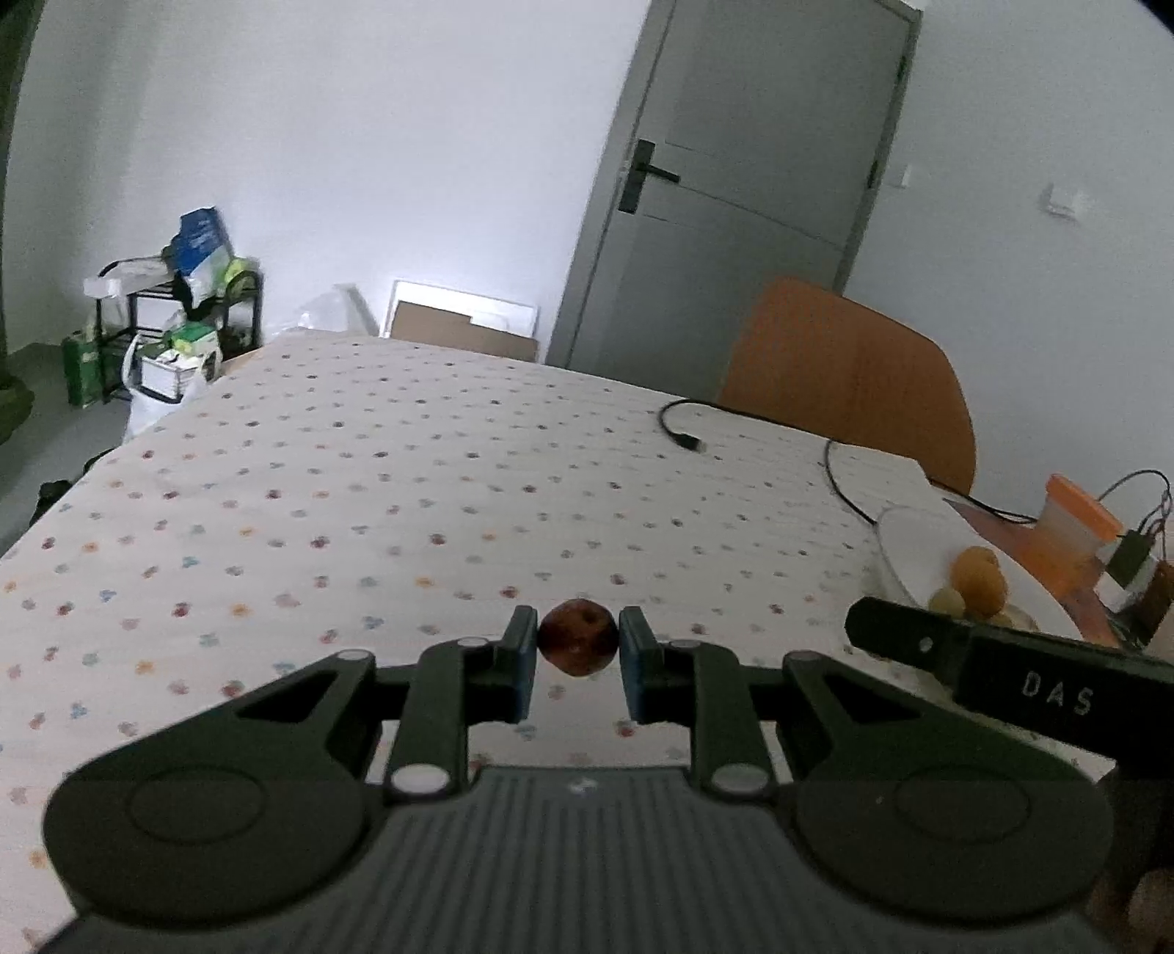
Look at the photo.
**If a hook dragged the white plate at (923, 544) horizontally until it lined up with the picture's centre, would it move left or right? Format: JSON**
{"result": "left"}

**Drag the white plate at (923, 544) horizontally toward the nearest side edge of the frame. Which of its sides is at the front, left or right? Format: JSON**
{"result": "right"}

